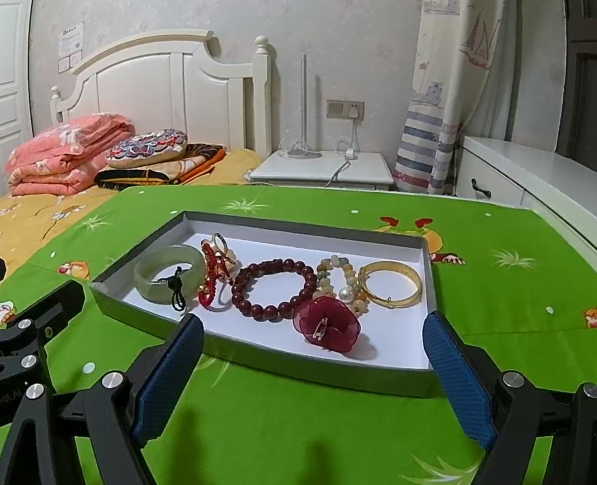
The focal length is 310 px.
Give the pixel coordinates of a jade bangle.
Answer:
[169,272]

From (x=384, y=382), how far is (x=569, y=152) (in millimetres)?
1084

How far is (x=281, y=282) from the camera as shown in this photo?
290mm

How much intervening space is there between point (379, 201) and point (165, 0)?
1.606 m

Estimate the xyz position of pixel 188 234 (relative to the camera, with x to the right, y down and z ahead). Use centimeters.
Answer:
(-14.0, -1.0, 37.4)

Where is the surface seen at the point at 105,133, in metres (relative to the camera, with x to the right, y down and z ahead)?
(-0.985, -0.540, 1.258)

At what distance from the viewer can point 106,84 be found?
4.395 feet

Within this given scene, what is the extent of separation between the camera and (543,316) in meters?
0.222

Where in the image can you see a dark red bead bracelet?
[275, 289]

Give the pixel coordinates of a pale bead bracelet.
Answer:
[340,279]

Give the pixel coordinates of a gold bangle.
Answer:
(389, 282)

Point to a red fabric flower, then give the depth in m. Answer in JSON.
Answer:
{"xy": [326, 324], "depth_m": 0.205}

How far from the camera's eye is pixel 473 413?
0.066 metres

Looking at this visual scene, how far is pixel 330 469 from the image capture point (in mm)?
140

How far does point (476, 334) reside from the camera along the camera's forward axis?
0.721 feet

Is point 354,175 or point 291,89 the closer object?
point 354,175

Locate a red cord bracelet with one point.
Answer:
(213,279)

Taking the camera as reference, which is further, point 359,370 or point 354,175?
point 354,175

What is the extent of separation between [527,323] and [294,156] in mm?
1213

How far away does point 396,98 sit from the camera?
1.246 m

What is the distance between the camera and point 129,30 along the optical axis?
1212 millimetres

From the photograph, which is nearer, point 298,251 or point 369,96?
point 298,251

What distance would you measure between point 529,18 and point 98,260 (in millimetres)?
1264
